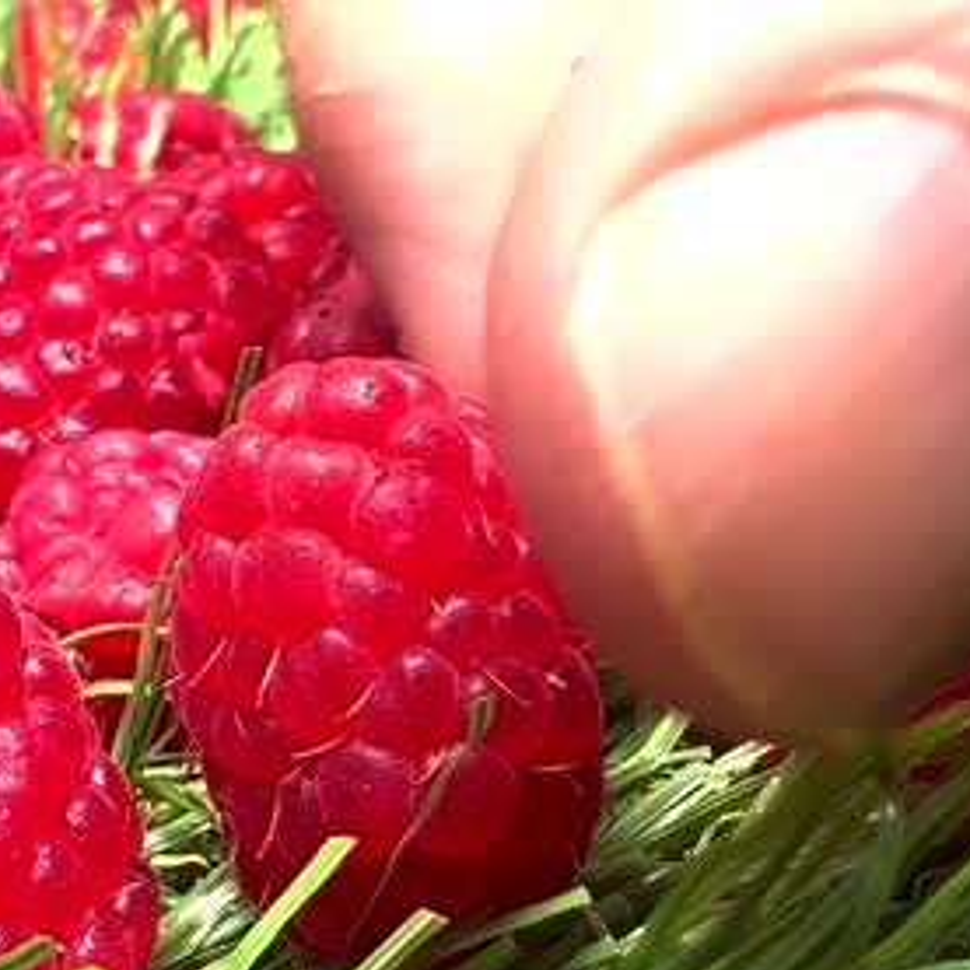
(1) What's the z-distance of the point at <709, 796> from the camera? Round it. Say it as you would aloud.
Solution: Seven inches.
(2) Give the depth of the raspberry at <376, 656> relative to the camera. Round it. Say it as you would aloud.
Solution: Six inches.
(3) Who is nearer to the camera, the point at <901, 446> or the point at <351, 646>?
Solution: The point at <901, 446>.
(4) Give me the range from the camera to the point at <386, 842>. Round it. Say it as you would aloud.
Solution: Six inches.
